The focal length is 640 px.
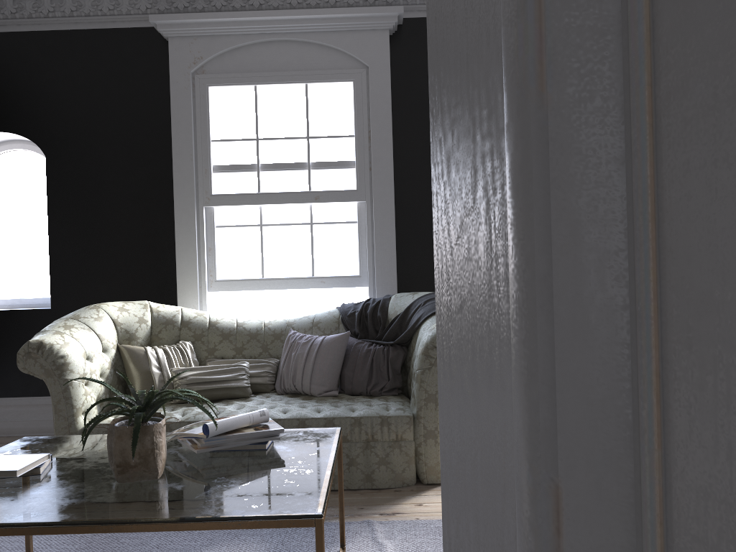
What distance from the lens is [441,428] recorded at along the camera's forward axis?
0.28m

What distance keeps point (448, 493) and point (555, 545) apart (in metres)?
0.09

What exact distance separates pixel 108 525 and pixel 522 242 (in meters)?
1.92

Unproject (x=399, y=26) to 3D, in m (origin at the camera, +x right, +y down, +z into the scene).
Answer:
(0.27, -2.23, 5.43)

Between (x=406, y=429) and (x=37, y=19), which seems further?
(x=37, y=19)

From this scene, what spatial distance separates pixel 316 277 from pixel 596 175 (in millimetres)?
5241

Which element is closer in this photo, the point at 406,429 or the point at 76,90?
the point at 406,429

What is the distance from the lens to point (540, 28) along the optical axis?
0.63 ft

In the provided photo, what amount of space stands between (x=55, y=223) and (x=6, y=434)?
6.09 ft

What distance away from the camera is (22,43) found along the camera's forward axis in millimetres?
5459

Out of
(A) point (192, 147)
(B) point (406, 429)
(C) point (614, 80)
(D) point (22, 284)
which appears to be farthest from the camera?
(D) point (22, 284)

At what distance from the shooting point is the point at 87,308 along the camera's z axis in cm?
444

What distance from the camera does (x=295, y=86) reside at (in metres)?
5.36

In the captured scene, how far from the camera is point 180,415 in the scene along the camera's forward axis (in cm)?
395

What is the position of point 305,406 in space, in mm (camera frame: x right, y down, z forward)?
(-397, 752, 4072)

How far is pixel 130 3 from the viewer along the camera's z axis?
17.8ft

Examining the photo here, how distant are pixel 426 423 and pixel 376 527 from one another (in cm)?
81

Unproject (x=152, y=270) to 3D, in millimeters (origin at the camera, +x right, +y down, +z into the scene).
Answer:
(-1847, -156, 5467)

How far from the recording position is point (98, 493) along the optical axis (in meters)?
2.05

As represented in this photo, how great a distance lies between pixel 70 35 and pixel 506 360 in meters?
6.24

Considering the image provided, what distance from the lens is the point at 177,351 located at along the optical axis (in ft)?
14.9

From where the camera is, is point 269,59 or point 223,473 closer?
point 223,473

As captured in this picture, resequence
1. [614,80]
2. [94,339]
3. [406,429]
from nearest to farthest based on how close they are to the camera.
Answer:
[614,80], [406,429], [94,339]
